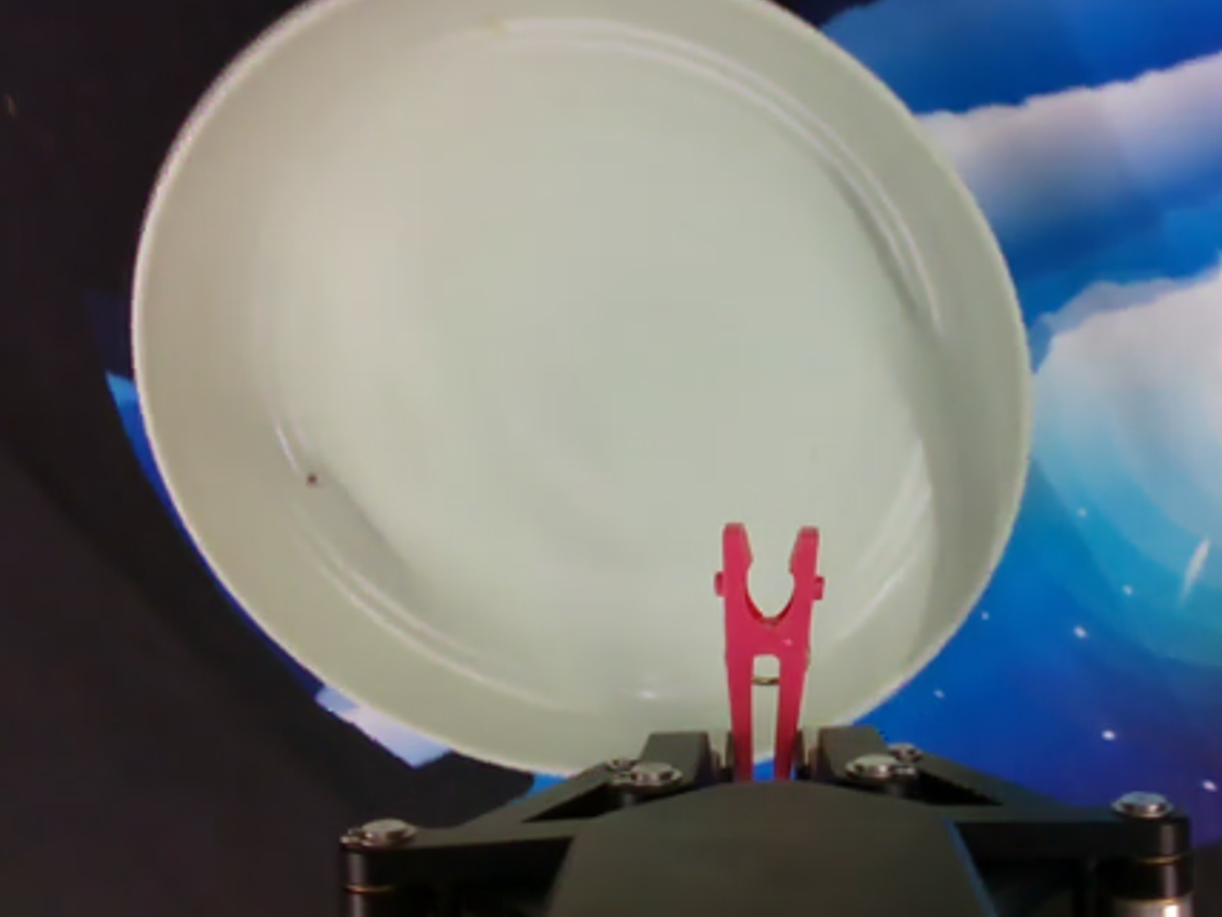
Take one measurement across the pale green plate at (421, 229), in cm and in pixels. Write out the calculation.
Real size ≈ 19.6 cm
Edge pixels: (148, 425), (1005, 271)
Size in the image = √((1005 - 148)² + (425 - 271)²) = 871 px
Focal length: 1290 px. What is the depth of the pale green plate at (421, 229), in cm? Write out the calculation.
Distance from the camera = focal length · real size / size in the image = 1290 · 19.6 / 871 = 29.0 cm
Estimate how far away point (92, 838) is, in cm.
39.5
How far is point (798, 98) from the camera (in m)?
0.27
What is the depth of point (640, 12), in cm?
26.1
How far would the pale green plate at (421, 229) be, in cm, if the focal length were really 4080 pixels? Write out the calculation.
Distance from the camera = focal length · real size / size in the image = 4080 · 19.6 / 871 = 91.8 cm
